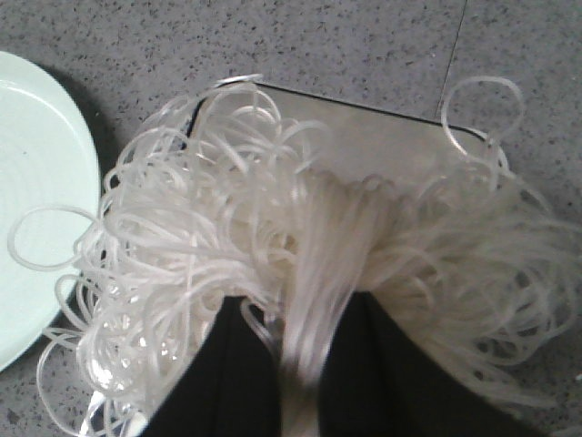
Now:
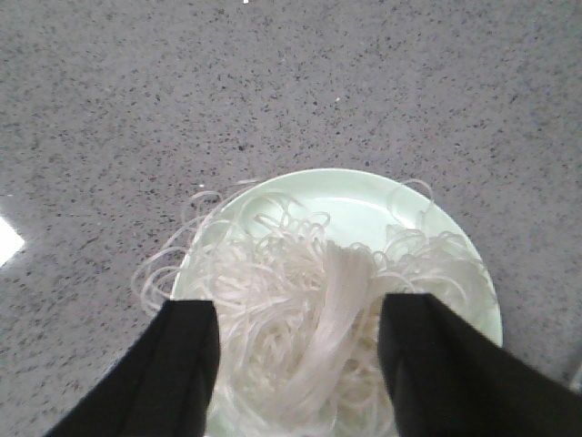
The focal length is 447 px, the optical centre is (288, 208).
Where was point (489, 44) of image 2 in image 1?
out of view
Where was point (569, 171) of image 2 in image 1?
out of view
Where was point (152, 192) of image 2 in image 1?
out of view
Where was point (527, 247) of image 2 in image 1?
[140, 67]
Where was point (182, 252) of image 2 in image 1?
out of view
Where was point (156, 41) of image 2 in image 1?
out of view
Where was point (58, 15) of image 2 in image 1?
out of view
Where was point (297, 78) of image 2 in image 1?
out of view
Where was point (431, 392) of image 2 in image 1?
on the gripper
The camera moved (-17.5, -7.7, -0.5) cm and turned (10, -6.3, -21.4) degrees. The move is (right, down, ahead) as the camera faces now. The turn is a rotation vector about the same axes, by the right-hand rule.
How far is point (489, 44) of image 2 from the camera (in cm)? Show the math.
In image 1: out of view, so can't triangulate
Estimated depth: about 34.7 cm
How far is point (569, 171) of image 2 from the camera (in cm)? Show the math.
In image 1: out of view, so can't triangulate
Estimated depth: about 29.6 cm
